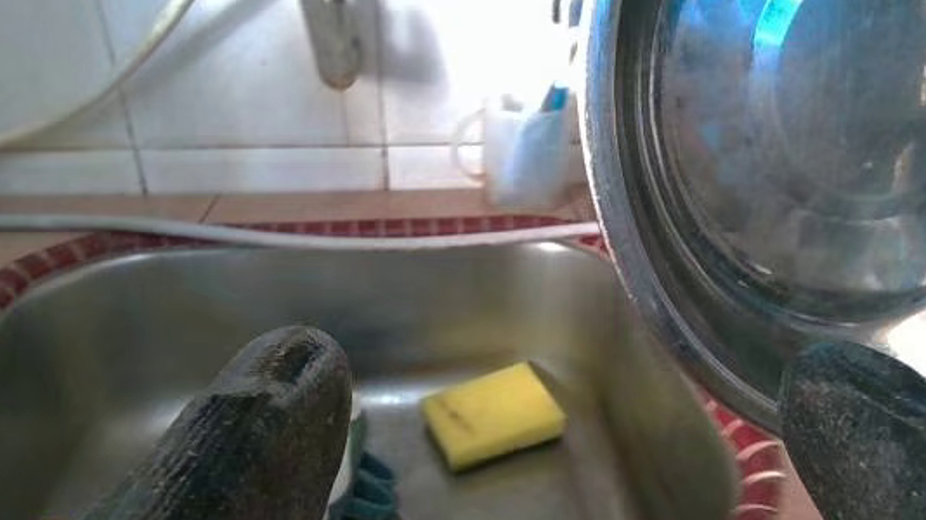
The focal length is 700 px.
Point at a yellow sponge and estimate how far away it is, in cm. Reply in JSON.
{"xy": [503, 411], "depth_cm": 53.9}
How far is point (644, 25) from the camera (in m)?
0.131
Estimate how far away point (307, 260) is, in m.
0.508
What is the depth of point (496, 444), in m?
0.522
